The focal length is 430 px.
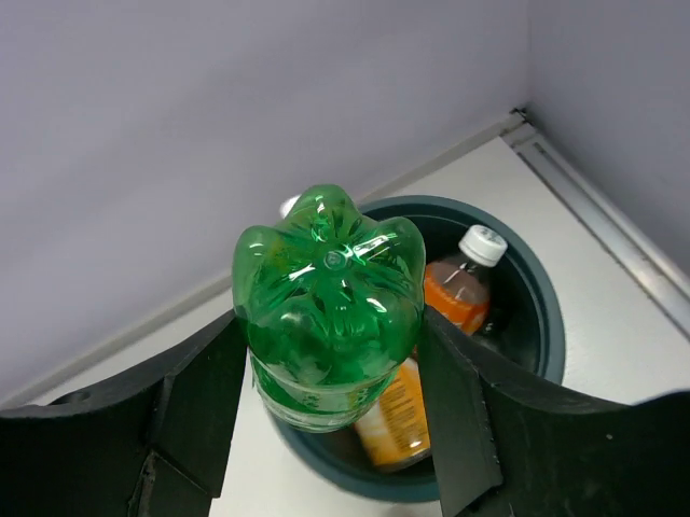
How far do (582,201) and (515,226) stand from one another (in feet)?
0.318

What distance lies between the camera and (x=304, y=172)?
62.0 centimetres

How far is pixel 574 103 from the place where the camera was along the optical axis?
0.567 metres

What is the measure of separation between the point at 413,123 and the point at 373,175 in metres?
0.101

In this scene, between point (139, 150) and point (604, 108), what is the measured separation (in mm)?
557

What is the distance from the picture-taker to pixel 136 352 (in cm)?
70.4

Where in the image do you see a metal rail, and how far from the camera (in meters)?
(615, 220), 0.554 meters

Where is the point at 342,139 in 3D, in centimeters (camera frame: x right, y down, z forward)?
(-0.7, -17.2, 59.9)

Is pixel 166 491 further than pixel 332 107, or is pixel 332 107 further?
pixel 332 107

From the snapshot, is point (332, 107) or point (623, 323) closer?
point (623, 323)

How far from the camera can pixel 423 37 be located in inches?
20.57

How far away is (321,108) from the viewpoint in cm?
54.6

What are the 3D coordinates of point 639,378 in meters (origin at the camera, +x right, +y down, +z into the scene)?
(0.318, 0.127, 0.457)

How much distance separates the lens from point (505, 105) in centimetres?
67.1

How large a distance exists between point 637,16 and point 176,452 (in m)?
0.518

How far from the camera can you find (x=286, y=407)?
14.8 cm

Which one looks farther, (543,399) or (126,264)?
(126,264)

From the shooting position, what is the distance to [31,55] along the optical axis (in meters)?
0.381
